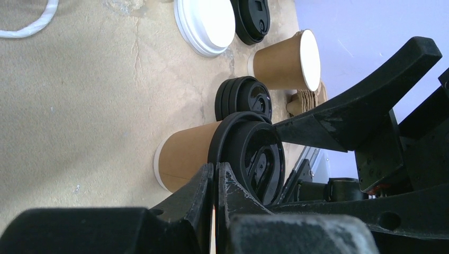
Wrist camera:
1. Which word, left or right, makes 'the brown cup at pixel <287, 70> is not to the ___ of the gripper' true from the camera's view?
left
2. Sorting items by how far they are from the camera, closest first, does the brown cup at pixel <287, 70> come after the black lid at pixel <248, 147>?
yes
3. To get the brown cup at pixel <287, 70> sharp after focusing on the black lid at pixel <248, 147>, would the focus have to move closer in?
no
